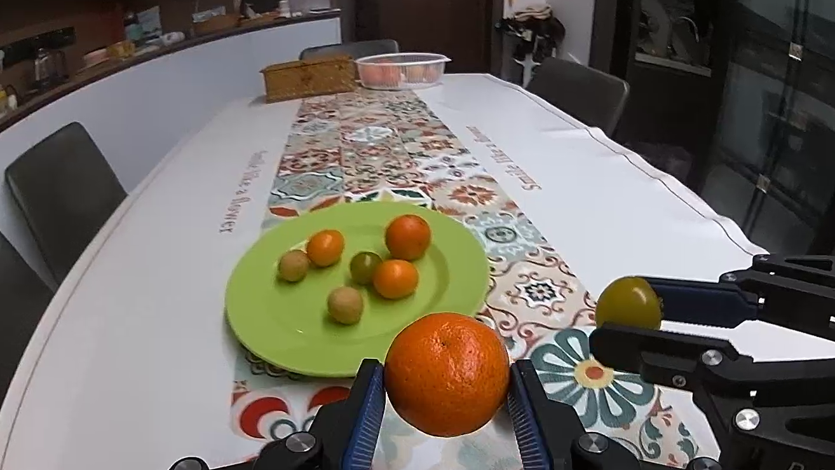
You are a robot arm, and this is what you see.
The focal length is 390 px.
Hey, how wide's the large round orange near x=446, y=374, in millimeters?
38 millimeters
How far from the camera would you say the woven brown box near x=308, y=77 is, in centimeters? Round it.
91 centimeters
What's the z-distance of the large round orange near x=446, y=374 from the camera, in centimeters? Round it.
11 centimeters
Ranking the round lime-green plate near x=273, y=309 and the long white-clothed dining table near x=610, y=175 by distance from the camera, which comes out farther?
The long white-clothed dining table
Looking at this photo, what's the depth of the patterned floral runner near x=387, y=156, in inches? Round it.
22 inches
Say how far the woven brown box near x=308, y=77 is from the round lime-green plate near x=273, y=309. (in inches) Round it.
34 inches
